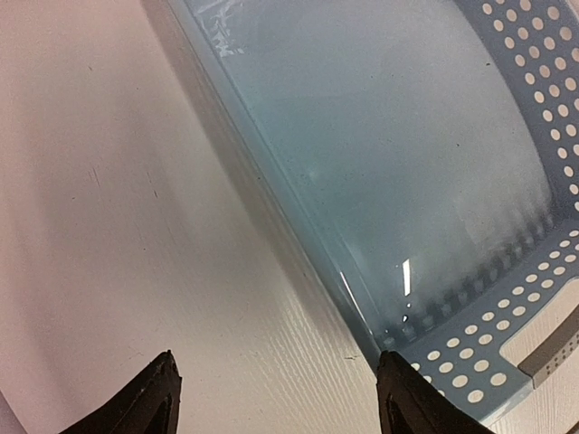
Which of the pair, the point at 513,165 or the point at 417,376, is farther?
the point at 513,165

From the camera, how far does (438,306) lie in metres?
0.18

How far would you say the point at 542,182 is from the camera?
0.587 feet

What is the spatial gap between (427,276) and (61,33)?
0.33m

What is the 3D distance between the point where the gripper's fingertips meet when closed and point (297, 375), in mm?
103

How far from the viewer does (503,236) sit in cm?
17.9

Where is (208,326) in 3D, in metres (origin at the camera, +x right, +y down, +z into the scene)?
(-0.045, 0.072, 0.181)

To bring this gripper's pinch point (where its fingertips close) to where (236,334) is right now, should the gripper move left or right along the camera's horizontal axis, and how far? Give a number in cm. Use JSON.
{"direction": "left", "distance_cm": 2.7}

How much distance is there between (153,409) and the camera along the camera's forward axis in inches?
2.77

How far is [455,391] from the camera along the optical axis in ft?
0.39

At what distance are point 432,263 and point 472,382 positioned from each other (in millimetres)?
81

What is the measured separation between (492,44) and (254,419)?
0.32m

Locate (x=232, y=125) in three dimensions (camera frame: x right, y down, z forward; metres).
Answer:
(-0.029, -0.052, 0.180)

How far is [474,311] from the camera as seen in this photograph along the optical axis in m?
0.17

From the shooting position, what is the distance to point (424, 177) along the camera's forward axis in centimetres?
17.8

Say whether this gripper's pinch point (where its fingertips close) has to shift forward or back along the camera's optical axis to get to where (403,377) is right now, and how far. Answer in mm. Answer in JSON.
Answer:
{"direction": "back", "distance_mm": 19}

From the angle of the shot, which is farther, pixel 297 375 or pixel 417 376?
pixel 297 375

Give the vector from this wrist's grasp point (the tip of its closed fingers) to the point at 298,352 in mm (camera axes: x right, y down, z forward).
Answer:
(11, 35, 87)

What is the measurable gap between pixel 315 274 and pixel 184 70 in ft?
0.50

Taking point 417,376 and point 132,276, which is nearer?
point 417,376

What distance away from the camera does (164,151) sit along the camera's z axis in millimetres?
180

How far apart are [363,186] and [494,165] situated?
0.10 m

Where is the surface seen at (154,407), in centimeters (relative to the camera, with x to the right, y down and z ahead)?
(-3.6, 5.6, 7.1)

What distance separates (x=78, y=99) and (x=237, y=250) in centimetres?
16.0

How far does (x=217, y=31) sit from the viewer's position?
0.18 m
